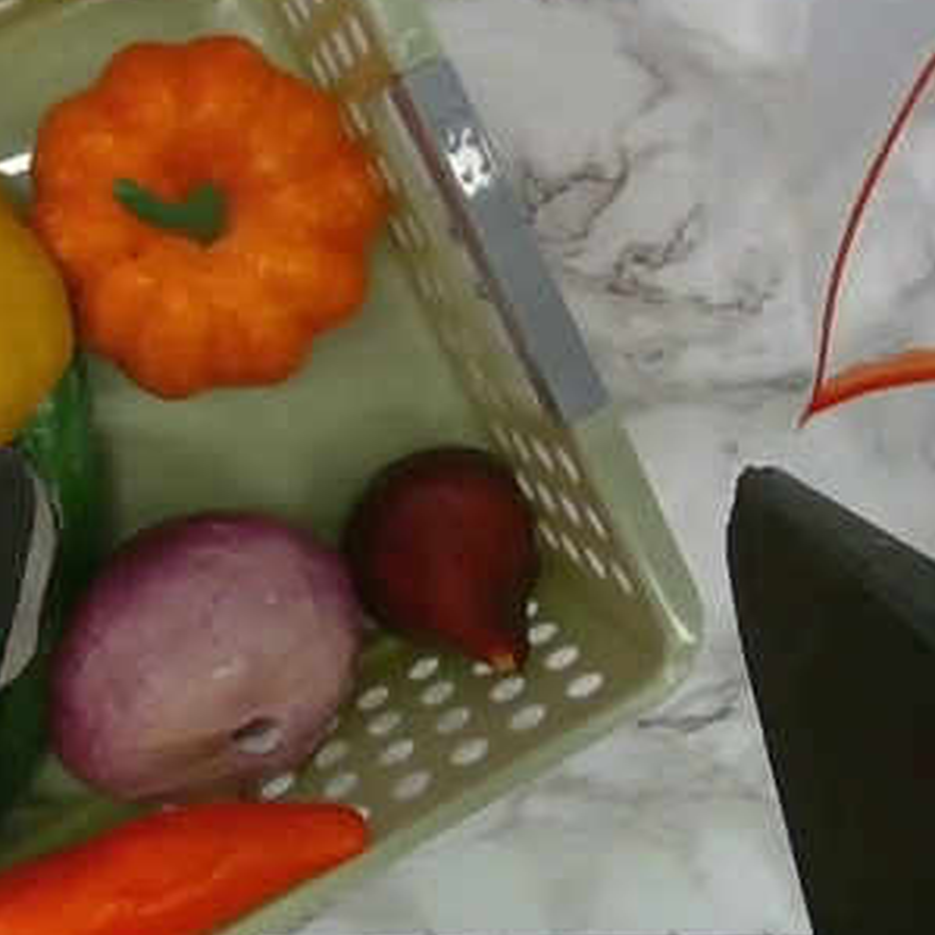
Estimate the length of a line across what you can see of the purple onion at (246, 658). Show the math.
True span ≈ 6.7 cm
Edges: (57, 658), (354, 658)
Span in pixels = 354 - 57 = 297 px
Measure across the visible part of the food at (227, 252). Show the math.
True span ≈ 8.0 cm
Edges: (135, 44), (283, 379)
Span in pixels = √((283 - 135)² + (379 - 44)²) = 366 px
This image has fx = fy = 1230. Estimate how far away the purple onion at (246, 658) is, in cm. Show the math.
Depth = focal length × true span / span in pixels = 1230 × 6.7 / 297 = 27.7 cm
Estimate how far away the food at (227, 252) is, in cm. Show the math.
Depth = focal length × true span / span in pixels = 1230 × 8.0 / 366 = 26.9 cm
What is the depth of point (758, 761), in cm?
36.7
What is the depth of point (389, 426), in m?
0.328
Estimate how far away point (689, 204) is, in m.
0.346
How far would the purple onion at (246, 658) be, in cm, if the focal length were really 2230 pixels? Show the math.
Depth = focal length × true span / span in pixels = 2230 × 6.7 / 297 = 50.3 cm
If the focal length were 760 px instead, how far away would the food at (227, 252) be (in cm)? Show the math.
Depth = focal length × true span / span in pixels = 760 × 8.0 / 366 = 16.6 cm
